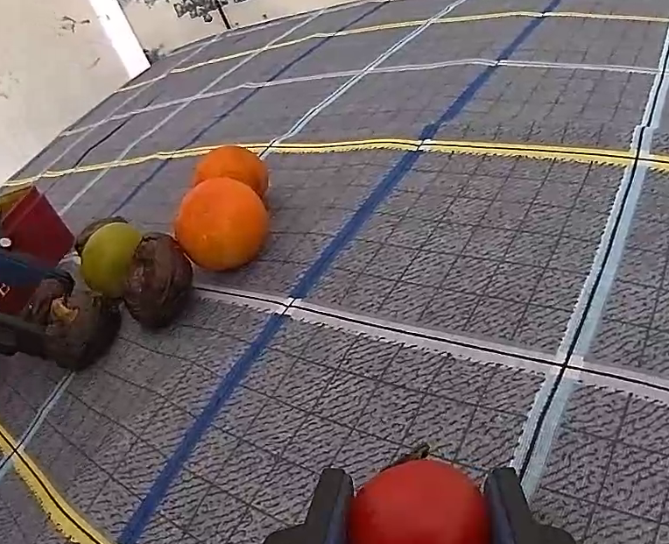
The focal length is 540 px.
Give the pixel coordinates of a red tomato-like fruit. (420,531)
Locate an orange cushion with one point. This photo doesn't show any orange cushion.
